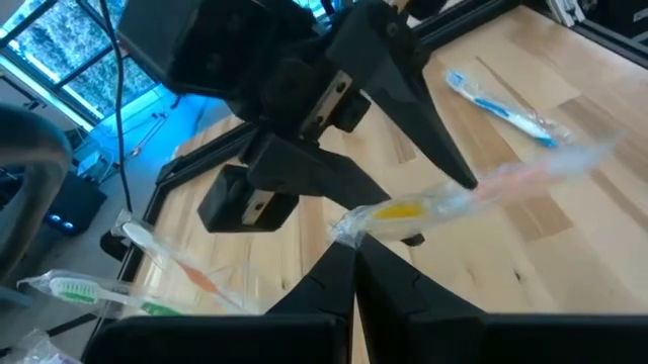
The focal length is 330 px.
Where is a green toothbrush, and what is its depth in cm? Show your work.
Position in the image: (77, 291)
Opposite edges: (49, 286), (157, 303)
Size in the image = sqrt((157 - 49)**2 + (303 - 286)**2) = 109 px
Actual size ~ 7.8 cm
Distance from the camera = focal length * actual size / size in the image = 330 * 7.8 / 109 = 23.6 cm
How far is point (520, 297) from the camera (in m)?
0.247
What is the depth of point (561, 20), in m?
0.414
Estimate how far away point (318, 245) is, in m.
0.385
